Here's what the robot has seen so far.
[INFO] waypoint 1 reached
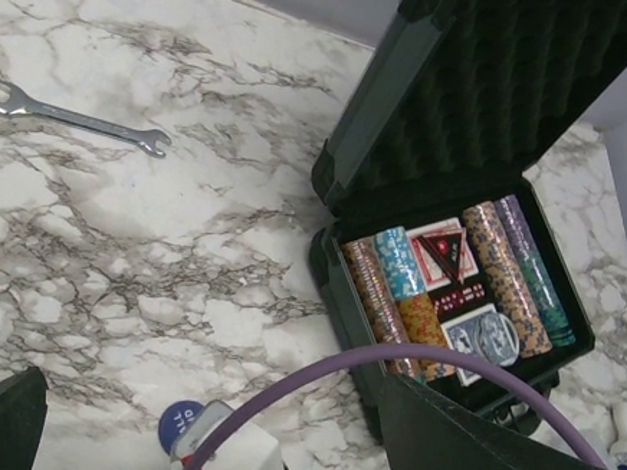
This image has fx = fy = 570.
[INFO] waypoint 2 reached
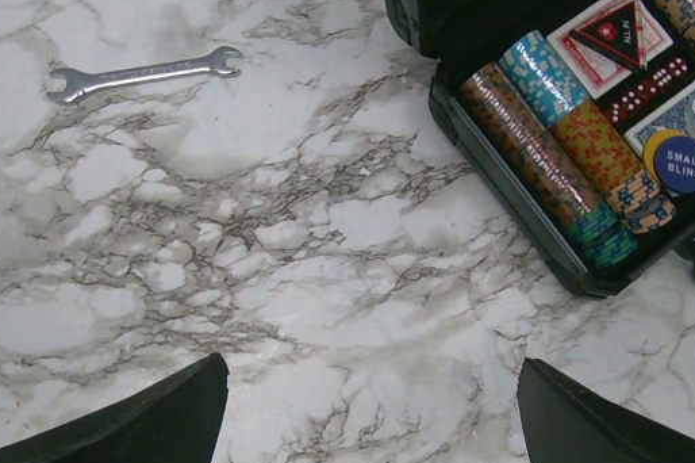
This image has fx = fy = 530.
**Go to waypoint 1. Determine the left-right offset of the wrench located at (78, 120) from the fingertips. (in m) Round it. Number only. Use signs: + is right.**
-0.12

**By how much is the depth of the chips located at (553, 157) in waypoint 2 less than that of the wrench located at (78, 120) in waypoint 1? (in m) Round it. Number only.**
0.07

